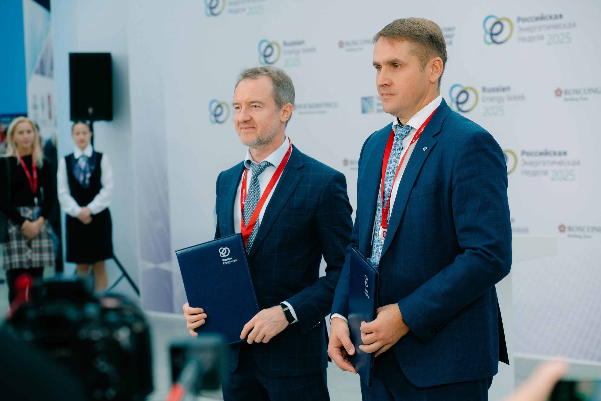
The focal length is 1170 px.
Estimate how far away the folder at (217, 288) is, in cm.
348.2
